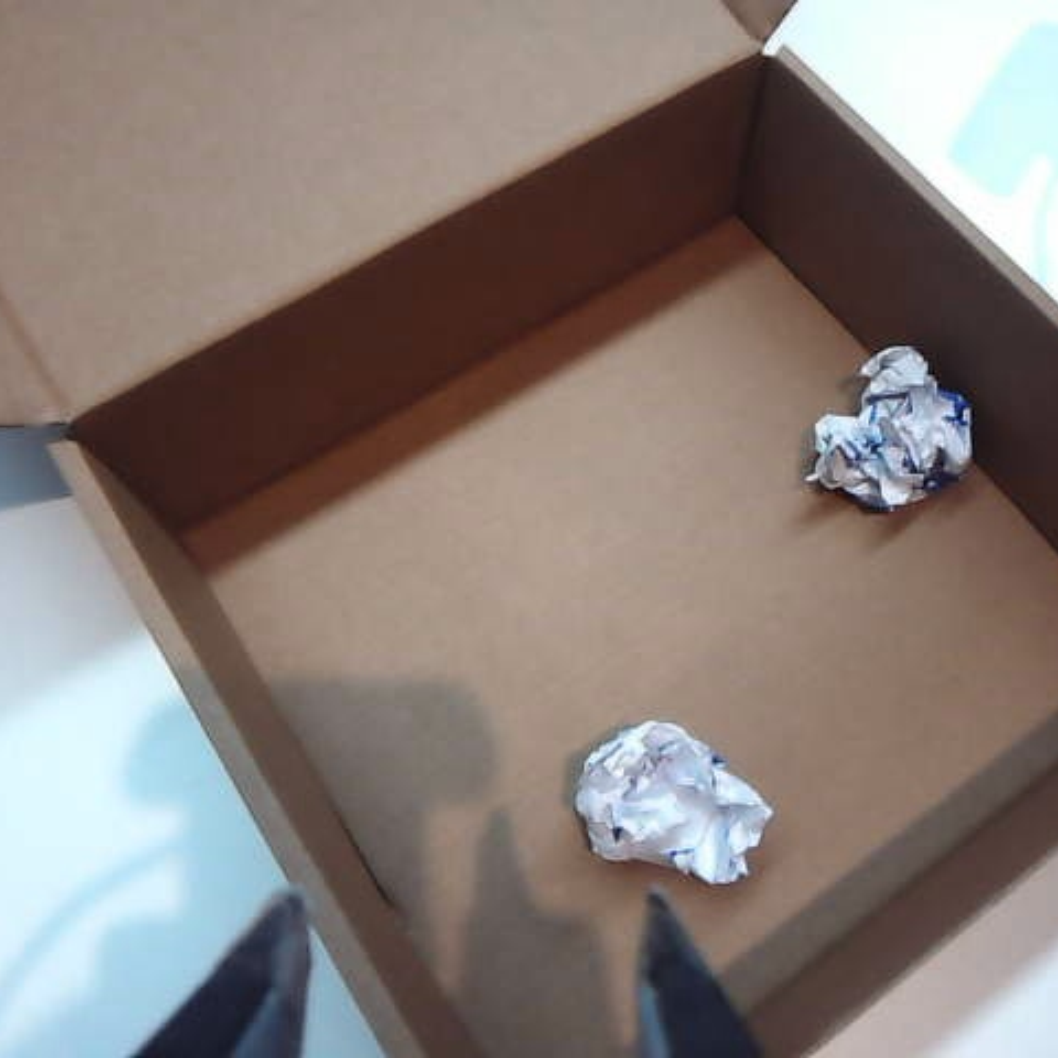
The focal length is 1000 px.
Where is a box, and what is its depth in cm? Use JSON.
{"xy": [444, 320], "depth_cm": 26.7}
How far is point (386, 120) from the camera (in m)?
0.245
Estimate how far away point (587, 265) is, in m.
0.287
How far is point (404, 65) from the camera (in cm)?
24.9
